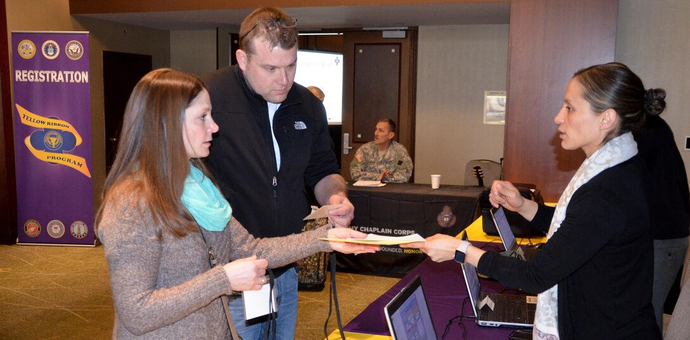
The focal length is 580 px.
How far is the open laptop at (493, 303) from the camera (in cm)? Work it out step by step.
Edges: (461, 269), (535, 306)
Real span ≈ 33.4 cm
Span in the image = √((535 − 461)² + (306 − 269)²) = 83 px
Depth = focal length × real span / span in the image = 580 × 33.4 / 83 = 233.4 cm
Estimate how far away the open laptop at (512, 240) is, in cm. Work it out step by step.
Edges: (490, 212), (532, 255)
Real span ≈ 31.1 cm
Span in the image = √((532 − 490)² + (255 − 212)²) = 60 px
Depth = focal length × real span / span in the image = 580 × 31.1 / 60 = 300.6 cm
